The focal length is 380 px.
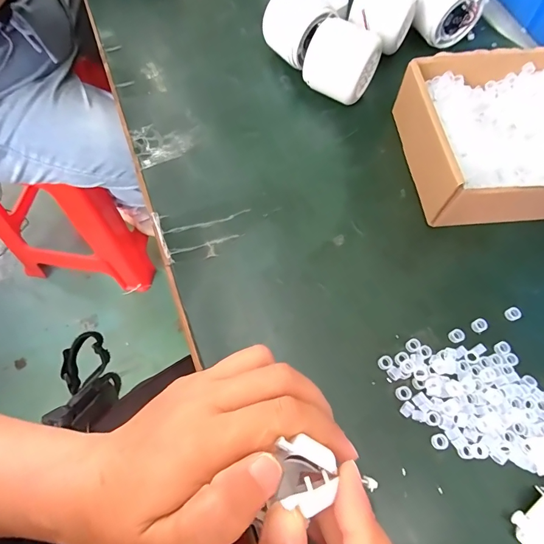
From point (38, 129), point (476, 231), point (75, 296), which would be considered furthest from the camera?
point (75, 296)

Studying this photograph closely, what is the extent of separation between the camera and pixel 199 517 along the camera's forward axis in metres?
0.143

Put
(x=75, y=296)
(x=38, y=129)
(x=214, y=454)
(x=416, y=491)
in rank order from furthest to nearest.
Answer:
(x=75, y=296)
(x=38, y=129)
(x=416, y=491)
(x=214, y=454)

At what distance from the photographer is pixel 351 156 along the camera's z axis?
1.128ft

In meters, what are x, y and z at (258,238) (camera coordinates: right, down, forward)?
(-0.010, -0.026, 0.300)

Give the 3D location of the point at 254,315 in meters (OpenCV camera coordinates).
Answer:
(-0.013, 0.031, 0.273)

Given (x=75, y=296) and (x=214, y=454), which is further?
(x=75, y=296)

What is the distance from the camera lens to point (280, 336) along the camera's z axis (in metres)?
0.270

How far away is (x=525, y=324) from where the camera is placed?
281mm

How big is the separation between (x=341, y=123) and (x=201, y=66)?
0.150 meters

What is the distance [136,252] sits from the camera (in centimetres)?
105.1

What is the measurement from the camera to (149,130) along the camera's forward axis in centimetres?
33.9

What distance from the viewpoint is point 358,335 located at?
0.270 metres

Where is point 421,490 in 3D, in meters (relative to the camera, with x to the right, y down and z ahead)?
(0.089, 0.131, 0.230)

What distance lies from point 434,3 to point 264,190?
0.275 meters

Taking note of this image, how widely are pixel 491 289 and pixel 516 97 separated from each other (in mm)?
179

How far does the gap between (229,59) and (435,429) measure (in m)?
0.376

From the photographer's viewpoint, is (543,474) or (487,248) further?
(487,248)

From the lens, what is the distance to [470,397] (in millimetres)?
249

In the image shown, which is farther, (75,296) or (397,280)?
(75,296)

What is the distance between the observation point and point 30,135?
54.9 cm

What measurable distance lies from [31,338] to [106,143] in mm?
728
